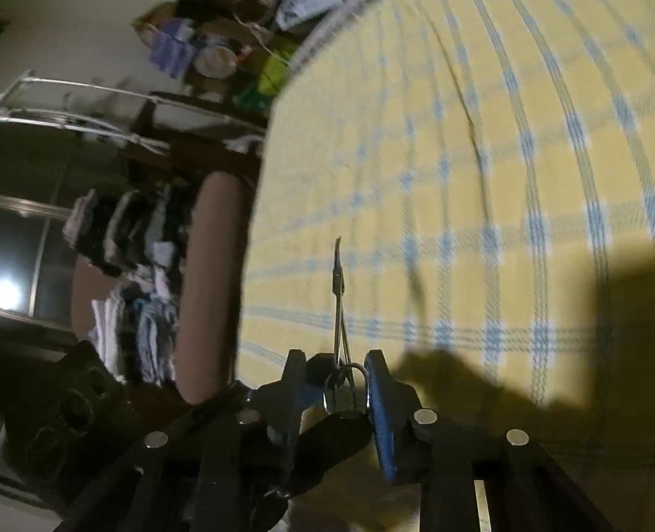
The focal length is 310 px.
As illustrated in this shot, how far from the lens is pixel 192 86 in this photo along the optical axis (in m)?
1.471

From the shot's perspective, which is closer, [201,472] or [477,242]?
[201,472]

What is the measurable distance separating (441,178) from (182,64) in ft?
5.882

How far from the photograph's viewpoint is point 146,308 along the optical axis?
0.815 m

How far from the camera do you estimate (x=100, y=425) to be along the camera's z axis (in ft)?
0.373

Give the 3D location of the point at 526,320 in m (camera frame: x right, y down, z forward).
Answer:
(0.089, 0.024, 0.115)

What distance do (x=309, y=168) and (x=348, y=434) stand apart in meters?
0.283

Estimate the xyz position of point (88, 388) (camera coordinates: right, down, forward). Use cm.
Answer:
(-13.1, 6.6, 12.1)

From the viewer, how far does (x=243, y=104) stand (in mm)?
1442

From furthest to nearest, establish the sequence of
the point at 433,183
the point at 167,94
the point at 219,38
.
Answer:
1. the point at 219,38
2. the point at 167,94
3. the point at 433,183

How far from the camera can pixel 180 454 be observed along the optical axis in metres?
0.065

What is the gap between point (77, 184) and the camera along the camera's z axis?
1516 millimetres

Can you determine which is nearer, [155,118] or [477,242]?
[477,242]

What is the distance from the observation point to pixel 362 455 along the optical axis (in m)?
0.179

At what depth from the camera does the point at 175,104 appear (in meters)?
1.040

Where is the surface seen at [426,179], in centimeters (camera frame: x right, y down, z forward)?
(6.2, -5.5, 18.1)

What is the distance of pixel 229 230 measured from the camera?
864 millimetres

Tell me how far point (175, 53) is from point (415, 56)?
5.640ft

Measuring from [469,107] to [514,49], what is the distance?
5.6 cm

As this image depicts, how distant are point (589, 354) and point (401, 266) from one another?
12.2cm

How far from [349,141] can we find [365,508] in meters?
0.297

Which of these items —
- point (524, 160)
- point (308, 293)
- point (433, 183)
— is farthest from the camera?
point (308, 293)

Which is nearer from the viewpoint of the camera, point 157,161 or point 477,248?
point 477,248
